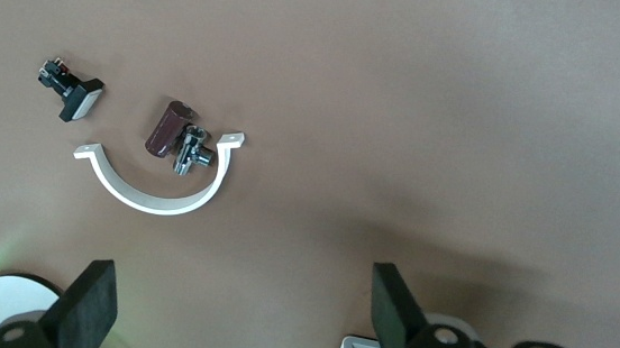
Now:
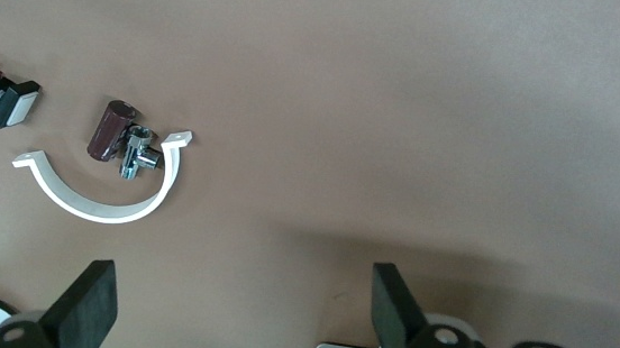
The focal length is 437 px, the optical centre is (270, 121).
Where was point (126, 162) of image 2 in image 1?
[180, 158]
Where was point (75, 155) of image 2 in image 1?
[131, 149]
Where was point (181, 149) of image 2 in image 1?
[232, 150]
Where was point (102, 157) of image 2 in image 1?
[159, 153]
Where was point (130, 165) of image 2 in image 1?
[184, 162]
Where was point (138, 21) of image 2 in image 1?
[203, 29]
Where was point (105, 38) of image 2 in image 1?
[169, 43]
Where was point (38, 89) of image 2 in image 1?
[102, 86]
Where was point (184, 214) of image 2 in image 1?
[229, 210]
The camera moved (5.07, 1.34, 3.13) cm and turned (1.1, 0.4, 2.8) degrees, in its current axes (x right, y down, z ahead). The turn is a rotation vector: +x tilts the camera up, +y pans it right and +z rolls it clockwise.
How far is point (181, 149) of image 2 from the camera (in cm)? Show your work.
Match in image 1: (232, 150)
Lens distortion: small
Without the rotation = (232, 150) rotated by (-1.1, -0.4, -2.8) degrees = (231, 160)
Disparity in x = 231 - 181 = 50 px
Pixels from centre = 231 - 270 = -39 px
Depth = (focal length × move right - pixels from centre × move ahead) / disparity = (437 × 5.07 - (-39) × 3.13) / 50 = (2215.59 - (-122.07)) / 50 = 2337.66 / 50 = 46.8 cm
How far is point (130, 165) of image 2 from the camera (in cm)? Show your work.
Match in image 1: (184, 162)
Lens distortion: small
Without the rotation = (184, 162) rotated by (-1.1, -0.4, -2.8) degrees = (183, 175)
Disparity in x = 183 - 130 = 53 px
Pixels from centre = 183 - 270 = -87 px
Depth = (focal length × move right - pixels from centre × move ahead) / disparity = (437 × 5.07 - (-87) × 3.13) / 53 = (2215.59 - (-272.31)) / 53 = 2487.9 / 53 = 46.9 cm
